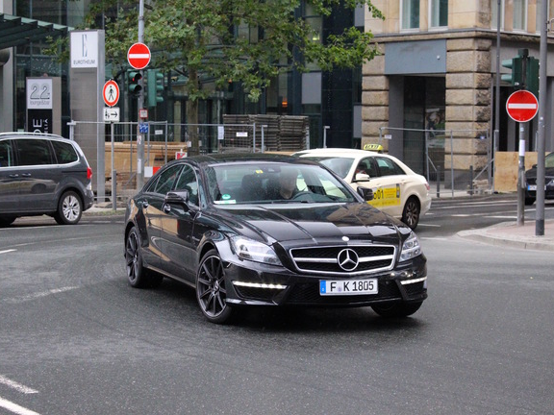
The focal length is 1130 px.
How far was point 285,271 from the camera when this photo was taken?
9.12 metres

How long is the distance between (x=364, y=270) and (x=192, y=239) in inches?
72.9

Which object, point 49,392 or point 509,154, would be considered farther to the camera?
point 509,154

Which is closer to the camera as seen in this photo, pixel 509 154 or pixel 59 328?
pixel 59 328

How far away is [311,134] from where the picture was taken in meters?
49.3

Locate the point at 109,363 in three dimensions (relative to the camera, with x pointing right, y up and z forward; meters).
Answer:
(-1.20, -1.12, 8.07)

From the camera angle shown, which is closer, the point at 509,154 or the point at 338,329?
the point at 338,329

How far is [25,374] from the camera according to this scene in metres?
7.69

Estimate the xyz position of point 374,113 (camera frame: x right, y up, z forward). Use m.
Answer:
(3.57, 3.43, 41.24)

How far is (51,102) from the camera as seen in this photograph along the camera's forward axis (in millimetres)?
29828

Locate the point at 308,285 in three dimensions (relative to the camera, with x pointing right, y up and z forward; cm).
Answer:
(25, -64, 914)

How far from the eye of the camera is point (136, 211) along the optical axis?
1251cm

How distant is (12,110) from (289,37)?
41.0 feet

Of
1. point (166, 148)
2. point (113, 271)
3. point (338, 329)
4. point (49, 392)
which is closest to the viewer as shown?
point (49, 392)

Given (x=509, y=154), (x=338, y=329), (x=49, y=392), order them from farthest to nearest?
(x=509, y=154) > (x=338, y=329) > (x=49, y=392)

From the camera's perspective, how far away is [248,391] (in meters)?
7.17

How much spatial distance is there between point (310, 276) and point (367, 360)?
45.5 inches

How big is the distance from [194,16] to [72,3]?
11.9m

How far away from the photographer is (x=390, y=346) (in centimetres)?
882

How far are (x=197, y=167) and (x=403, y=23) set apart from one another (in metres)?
30.6

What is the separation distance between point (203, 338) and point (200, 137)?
25.4 meters

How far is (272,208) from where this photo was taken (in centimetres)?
1016

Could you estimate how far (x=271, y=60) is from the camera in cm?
3900
